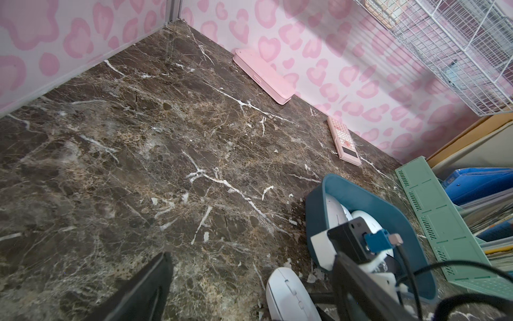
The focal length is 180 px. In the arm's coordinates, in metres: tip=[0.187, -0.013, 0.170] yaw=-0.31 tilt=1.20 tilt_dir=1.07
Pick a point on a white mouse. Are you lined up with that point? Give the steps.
White mouse: pixel (291, 304)
Where the gripper would land if it went straight down: (189, 292)
Gap right in the picture ≈ 0.112 m
Gap up in the picture ≈ -0.010 m
Picture right, in the arm's axes = (cos(yaw), sin(yaw)) = (cos(-0.31), sin(-0.31)) = (0.952, -0.305)
Picture up, in the arm's axes = (-sin(yaw), cos(yaw)) = (0.305, 0.952)
Move = gap right × picture right + gap up × picture up = 0.112 × (0.952, -0.305) + (-0.010) × (0.305, 0.952) = (0.104, -0.044) m
Target = tip + move = (0.187, -0.013) + (0.104, -0.044) = (0.291, -0.057) m
Distance to move = √(0.104² + (-0.044)²) = 0.113 m
Lined up (within 0.02 m)? 0.113 ≥ 0.02, so no
